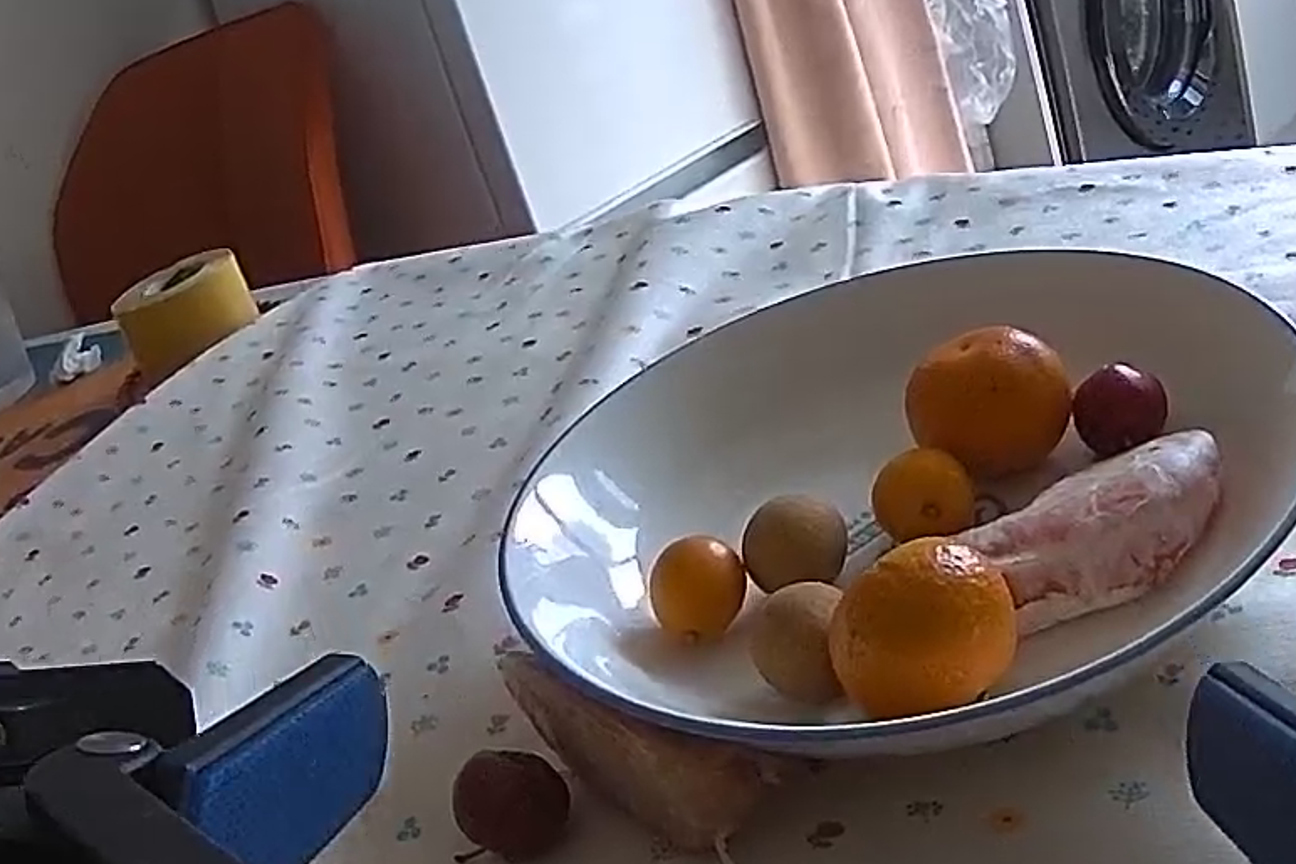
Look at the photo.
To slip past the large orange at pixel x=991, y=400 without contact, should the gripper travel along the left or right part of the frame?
left

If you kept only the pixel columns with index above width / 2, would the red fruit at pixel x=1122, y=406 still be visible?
yes

